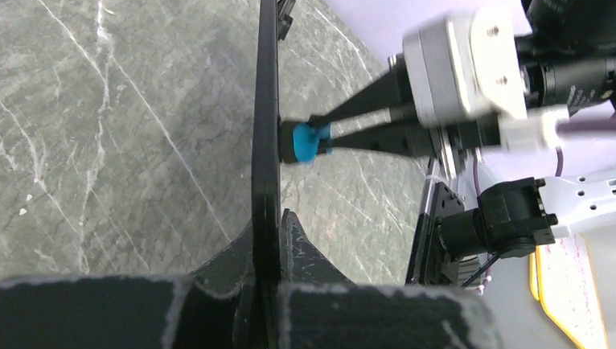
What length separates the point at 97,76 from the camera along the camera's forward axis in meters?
0.295

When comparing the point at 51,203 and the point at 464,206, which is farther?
the point at 464,206

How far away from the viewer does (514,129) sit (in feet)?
0.477

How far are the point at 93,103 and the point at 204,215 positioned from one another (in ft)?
0.438

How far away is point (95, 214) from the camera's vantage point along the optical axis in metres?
0.255

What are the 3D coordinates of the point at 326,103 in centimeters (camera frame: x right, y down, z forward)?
(2.5, -9.9, 48.5)

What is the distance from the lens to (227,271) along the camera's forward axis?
8.1 cm

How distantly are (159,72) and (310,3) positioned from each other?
319 millimetres

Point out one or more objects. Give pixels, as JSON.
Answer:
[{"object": "board", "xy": [265, 126]}]

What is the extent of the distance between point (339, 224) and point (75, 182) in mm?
271

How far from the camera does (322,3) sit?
0.584m

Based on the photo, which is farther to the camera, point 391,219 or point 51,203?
point 391,219

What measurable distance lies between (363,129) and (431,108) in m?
0.095

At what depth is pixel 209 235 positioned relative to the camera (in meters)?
0.306

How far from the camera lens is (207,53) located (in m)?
0.384

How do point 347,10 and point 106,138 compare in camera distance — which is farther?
point 347,10

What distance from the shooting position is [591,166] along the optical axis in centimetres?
69.1

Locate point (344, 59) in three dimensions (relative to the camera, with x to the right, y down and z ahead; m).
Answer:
(0.058, -0.183, 0.558)
